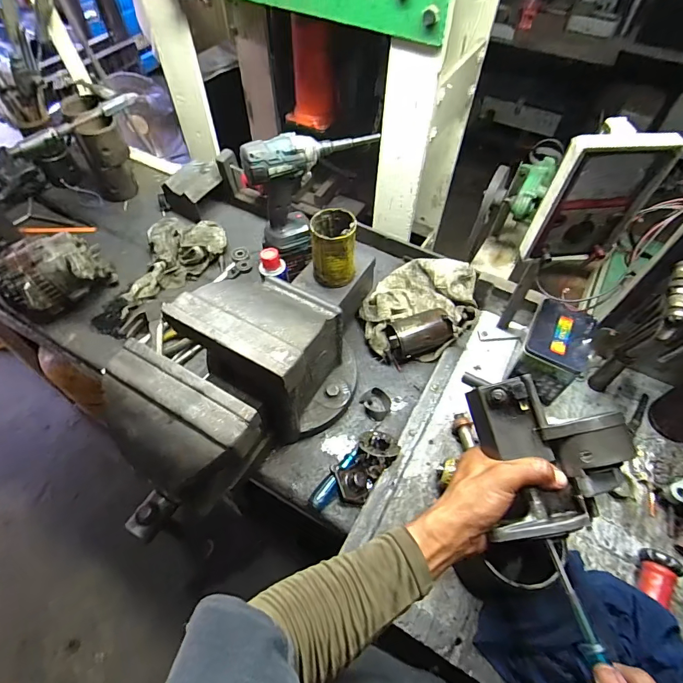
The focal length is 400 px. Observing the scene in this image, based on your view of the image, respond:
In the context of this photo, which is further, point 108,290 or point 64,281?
point 108,290

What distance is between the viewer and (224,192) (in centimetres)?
106.0

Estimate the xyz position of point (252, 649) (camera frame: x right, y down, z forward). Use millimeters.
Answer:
(-58, 199, 260)

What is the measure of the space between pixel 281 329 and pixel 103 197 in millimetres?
839

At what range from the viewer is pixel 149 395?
465mm

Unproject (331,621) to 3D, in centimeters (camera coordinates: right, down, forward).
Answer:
(-0.9, 23.6, 33.9)

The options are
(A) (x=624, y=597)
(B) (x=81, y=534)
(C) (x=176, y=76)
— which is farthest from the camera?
(B) (x=81, y=534)

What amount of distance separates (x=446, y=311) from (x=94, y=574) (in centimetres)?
138.2

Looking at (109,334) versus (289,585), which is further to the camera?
(109,334)

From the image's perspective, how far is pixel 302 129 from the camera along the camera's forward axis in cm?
111.1

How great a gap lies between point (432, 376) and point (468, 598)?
1.198ft

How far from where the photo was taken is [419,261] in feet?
2.98

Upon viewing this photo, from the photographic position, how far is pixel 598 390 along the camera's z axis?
0.74m

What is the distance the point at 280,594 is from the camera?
35.1 cm

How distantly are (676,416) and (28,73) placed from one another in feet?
4.89

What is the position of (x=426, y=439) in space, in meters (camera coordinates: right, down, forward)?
(0.148, 0.171, 0.697)

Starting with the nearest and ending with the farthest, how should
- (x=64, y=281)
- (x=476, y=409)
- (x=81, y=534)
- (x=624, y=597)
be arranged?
(x=476, y=409) < (x=624, y=597) < (x=64, y=281) < (x=81, y=534)

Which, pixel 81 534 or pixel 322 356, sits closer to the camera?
pixel 322 356

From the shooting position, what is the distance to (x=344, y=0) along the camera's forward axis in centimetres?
73.1

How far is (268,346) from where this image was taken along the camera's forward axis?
1.651ft

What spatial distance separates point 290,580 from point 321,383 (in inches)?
15.49

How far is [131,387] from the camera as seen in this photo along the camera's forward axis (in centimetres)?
47.3

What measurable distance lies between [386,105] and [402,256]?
320 millimetres
